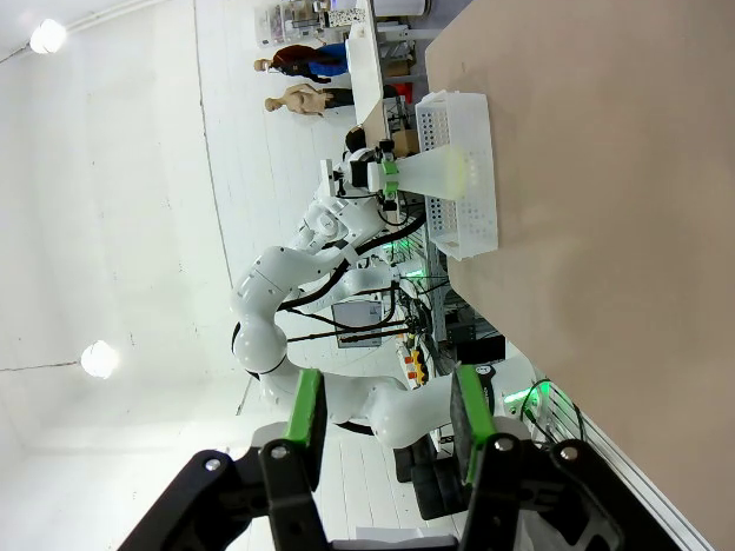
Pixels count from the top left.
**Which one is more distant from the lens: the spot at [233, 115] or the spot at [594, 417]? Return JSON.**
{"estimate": "spot at [233, 115]"}

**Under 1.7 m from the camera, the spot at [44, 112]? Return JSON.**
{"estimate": false}

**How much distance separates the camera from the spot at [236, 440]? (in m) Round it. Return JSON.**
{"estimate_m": 3.9}

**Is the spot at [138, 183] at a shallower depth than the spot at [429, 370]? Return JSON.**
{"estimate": false}

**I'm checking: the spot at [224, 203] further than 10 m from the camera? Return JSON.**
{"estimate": false}

